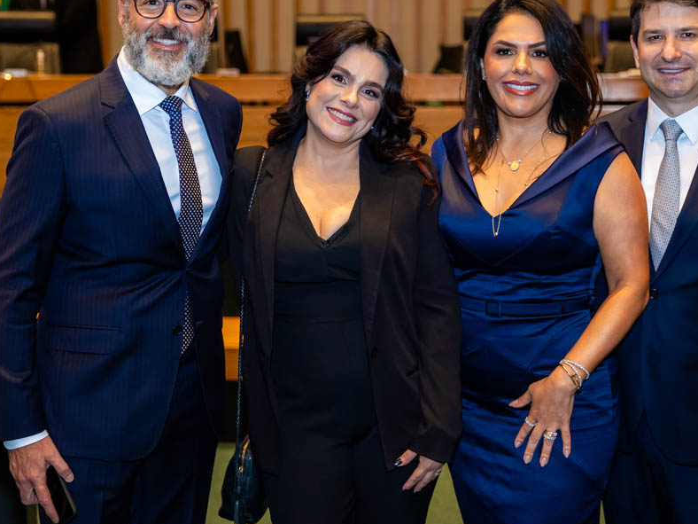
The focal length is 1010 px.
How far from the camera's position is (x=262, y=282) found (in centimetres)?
188

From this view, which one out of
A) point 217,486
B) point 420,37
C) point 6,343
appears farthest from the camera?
point 420,37

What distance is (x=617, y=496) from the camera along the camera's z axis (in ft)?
6.81

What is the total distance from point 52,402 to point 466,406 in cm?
81

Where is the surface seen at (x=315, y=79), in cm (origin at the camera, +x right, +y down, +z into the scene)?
(-7, -36, 200)

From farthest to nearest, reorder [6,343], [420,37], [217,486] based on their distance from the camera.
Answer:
1. [420,37]
2. [217,486]
3. [6,343]

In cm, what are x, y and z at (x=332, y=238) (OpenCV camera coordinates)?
(-3, -4, 191)

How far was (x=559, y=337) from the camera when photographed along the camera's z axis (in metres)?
1.94

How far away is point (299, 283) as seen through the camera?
191 centimetres

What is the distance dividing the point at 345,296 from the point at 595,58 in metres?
4.90

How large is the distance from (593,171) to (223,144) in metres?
0.74

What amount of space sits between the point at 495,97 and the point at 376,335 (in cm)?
53

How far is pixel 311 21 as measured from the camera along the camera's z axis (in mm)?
6386

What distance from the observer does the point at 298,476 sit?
6.25 ft

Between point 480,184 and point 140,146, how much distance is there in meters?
0.67

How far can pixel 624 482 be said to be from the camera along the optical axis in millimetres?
2066

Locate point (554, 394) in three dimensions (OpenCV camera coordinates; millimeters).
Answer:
(385, 250, 1891)

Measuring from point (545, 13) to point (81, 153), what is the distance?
3.01 ft

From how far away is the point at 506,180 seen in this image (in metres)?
2.00

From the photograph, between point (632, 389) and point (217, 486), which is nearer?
point (632, 389)

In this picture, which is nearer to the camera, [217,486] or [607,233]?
[607,233]

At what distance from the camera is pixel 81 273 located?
1.91 meters

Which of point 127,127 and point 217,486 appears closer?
point 127,127
